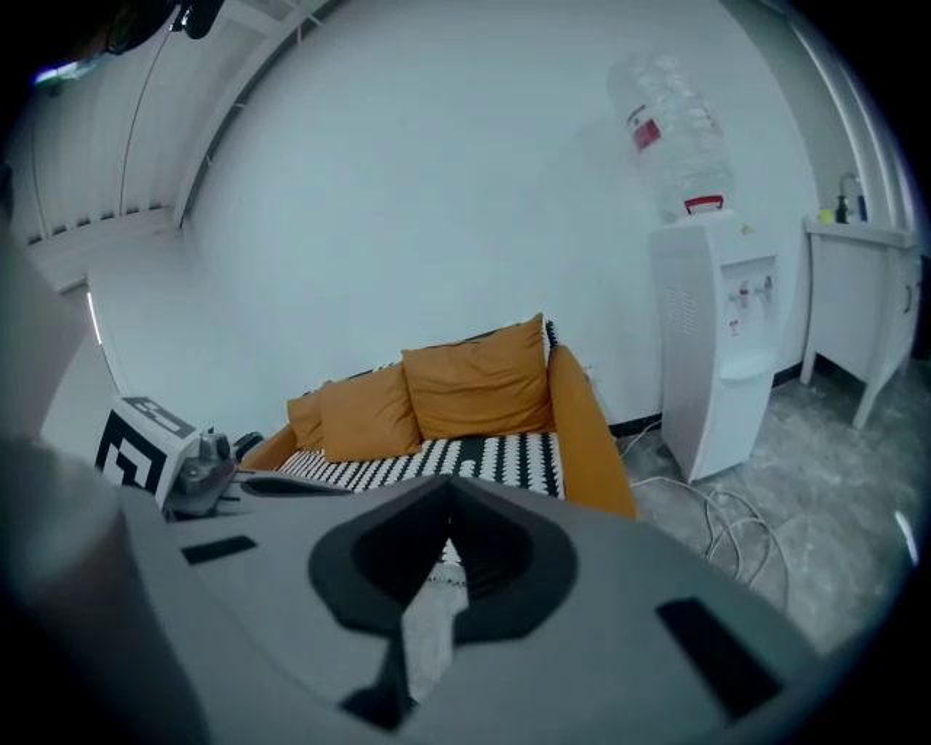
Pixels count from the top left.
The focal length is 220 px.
Tell me if the orange cushion near (483, 386) would slide into a 50 cm opening without touching the sides. True or false? Answer: True
distance camera the orange cushion near (483, 386) Answer: The camera is 65.0 cm from the orange cushion near (483, 386).
